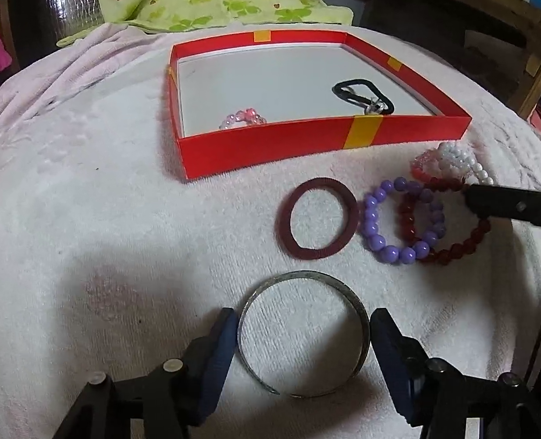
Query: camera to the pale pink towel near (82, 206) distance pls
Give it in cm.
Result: 16.5 centimetres
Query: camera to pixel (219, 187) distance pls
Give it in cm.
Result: 16.9 centimetres
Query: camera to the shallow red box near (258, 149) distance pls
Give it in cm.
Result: 16.8 centimetres
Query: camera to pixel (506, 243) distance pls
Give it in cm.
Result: 14.3 centimetres
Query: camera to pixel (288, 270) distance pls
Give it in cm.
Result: 13.5 centimetres
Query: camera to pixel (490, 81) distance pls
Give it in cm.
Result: 54.5 centimetres
